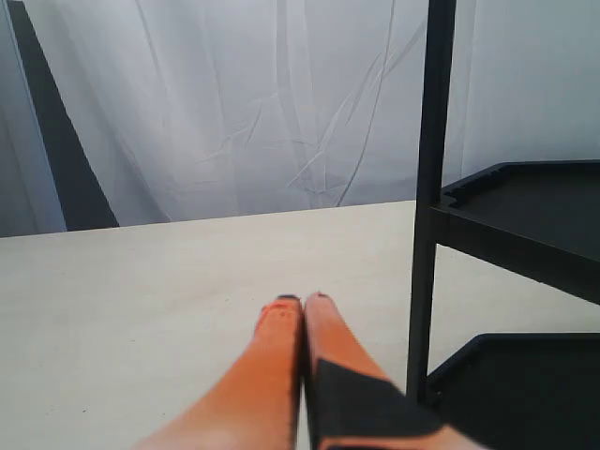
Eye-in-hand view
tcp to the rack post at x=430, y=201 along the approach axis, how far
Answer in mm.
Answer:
163 mm
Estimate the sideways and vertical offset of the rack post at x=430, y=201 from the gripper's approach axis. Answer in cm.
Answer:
7.9 cm right and 2.5 cm down
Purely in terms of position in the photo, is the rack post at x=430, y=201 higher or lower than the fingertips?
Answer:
higher
